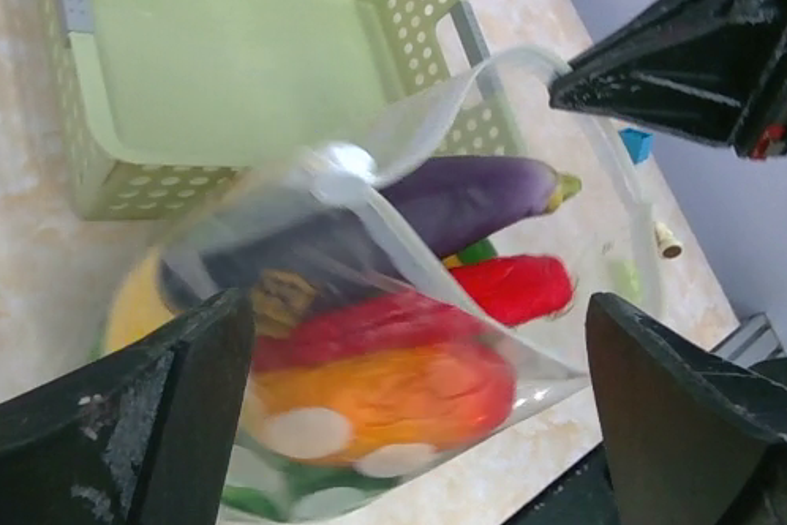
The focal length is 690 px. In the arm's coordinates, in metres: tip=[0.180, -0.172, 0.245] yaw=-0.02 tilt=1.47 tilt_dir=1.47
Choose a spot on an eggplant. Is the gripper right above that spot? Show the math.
Eggplant: at (312, 269)
Where the gripper would land: (98, 488)
Offset right in the image ≈ 0.010 m
Offset up in the image ≈ 0.043 m
Image right, in the arm's axes = (cos(yaw), sin(yaw)) = (cos(-0.02), sin(-0.02)) = (1.000, -0.020)
Image up, in the arm's axes = (-sin(yaw), cos(yaw)) = (0.020, 1.000)
Move = offset right · image right + offset up · image up = 0.010 · (1.000, -0.020) + 0.043 · (0.020, 1.000) = (0.011, 0.043) m
New position = tip + move = (0.180, -0.172) + (0.011, 0.043) = (0.191, -0.129) m
Distance to move = √(0.011² + 0.043²) = 0.044 m
Lined up (within 0.02 m)? 0.044 ≥ 0.02, so no
